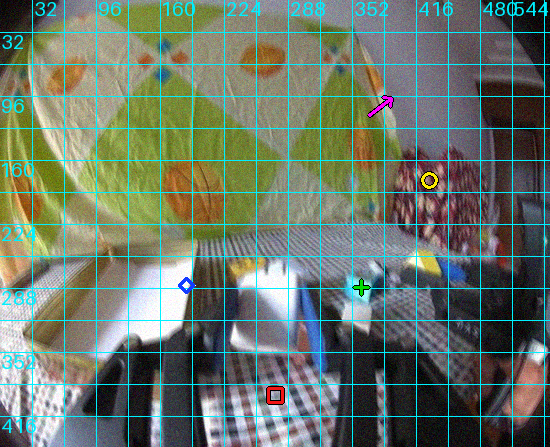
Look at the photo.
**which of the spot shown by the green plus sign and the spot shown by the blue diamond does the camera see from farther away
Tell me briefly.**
Looks like the spot shown by the blue diamond.

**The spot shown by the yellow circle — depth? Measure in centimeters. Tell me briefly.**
The spot shown by the yellow circle sits about 70.8cm away.

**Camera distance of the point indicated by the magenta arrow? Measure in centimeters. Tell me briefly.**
About 63.7cm.

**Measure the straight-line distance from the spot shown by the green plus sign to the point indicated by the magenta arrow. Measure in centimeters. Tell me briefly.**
Around 84.7cm.

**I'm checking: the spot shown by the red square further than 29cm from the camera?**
no

